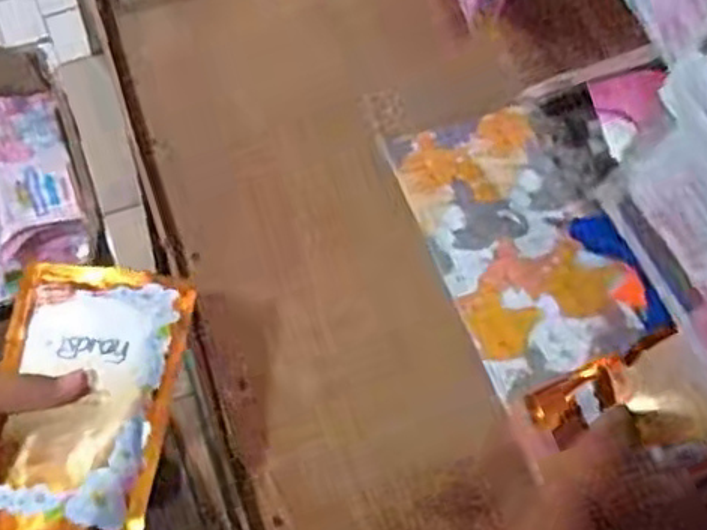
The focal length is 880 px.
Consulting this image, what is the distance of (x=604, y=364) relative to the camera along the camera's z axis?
692mm

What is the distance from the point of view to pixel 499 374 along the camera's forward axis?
2.351ft

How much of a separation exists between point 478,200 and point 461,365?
149 mm

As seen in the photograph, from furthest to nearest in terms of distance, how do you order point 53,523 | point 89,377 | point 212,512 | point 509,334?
point 509,334
point 212,512
point 89,377
point 53,523

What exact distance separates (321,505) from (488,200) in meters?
0.30

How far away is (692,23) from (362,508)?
17.80 inches

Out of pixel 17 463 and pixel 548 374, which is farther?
pixel 548 374

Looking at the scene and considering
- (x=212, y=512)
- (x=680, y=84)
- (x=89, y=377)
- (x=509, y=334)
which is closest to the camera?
(x=680, y=84)

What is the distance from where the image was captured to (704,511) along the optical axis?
63.9 cm

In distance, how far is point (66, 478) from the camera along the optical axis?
467 millimetres

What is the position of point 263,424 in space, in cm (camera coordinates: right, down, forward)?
(-7.1, 12.4, 68.0)

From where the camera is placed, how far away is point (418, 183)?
2.584 ft

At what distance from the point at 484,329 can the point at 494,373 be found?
3.7cm

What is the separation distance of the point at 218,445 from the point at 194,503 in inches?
1.86

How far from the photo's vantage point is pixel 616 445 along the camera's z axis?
66.4 cm

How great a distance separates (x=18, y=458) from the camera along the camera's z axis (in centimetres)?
47.1

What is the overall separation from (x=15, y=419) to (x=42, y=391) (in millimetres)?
22

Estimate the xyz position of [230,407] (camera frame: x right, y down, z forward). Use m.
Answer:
(-0.096, 0.112, 0.679)

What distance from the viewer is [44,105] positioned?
849 mm

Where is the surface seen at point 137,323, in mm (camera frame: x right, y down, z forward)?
(-133, 36, 527)

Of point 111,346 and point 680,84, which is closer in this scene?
point 680,84

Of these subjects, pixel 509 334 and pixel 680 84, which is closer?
pixel 680 84

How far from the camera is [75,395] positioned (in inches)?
19.51
